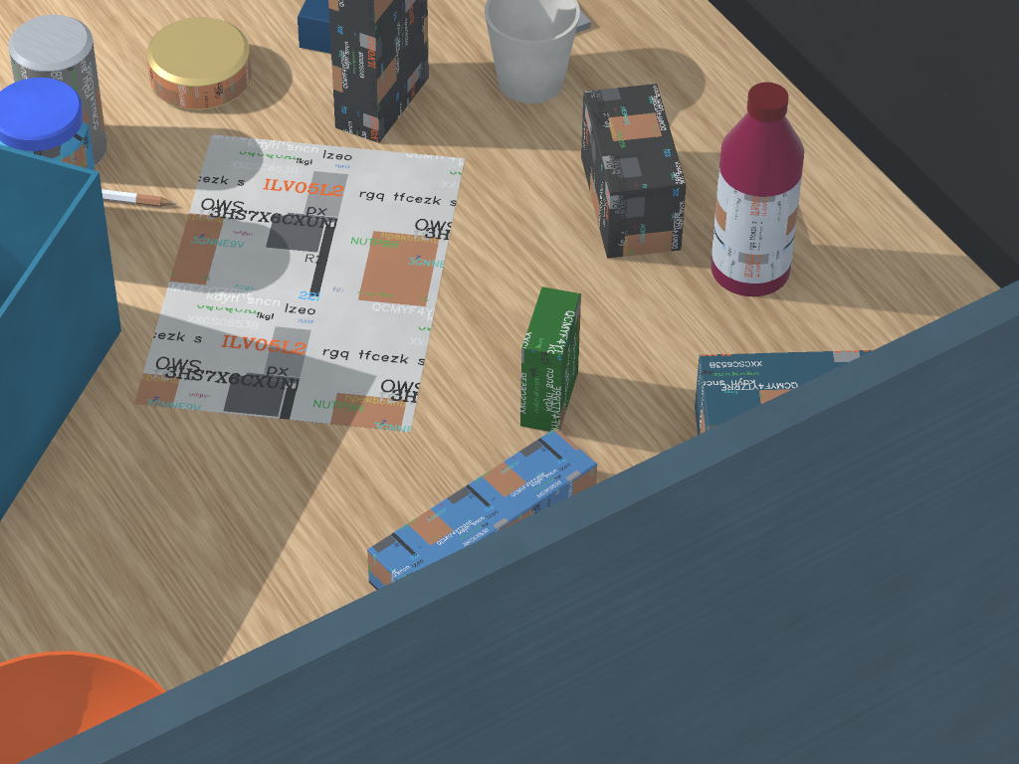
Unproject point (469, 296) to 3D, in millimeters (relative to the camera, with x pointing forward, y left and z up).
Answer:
(2194, 31, 66)

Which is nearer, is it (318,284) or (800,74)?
(318,284)

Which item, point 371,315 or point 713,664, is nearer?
point 713,664

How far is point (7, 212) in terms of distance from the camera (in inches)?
82.89

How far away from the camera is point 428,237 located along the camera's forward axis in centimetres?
223.6

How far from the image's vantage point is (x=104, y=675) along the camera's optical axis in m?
1.898

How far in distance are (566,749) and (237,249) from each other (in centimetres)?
82.5

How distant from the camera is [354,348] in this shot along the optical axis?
84.89 inches

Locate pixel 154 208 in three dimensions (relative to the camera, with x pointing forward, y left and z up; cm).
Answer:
(225.6, 28.4, 13.9)

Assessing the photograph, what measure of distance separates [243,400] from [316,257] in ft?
0.520

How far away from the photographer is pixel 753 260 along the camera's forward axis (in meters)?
2.166

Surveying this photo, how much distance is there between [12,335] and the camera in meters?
1.971

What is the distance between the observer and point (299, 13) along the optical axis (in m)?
2.360

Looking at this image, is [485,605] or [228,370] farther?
[228,370]

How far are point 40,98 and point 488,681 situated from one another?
88.5 centimetres

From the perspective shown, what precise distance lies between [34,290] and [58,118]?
190 millimetres

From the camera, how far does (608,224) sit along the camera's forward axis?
219.4 cm
